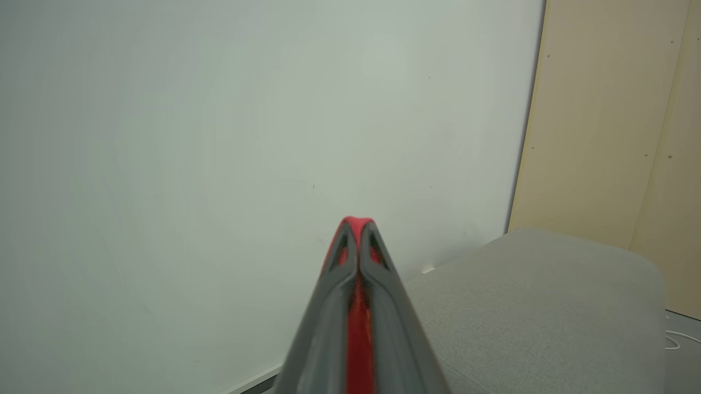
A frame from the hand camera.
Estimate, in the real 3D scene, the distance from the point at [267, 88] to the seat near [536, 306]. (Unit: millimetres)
807 mm
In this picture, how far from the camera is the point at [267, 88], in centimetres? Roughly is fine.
61 cm
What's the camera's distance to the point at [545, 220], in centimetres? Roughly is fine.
142 cm
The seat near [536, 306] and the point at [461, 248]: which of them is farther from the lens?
the point at [461, 248]
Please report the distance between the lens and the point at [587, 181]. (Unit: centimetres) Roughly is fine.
126 cm
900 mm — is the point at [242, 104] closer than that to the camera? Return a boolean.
true
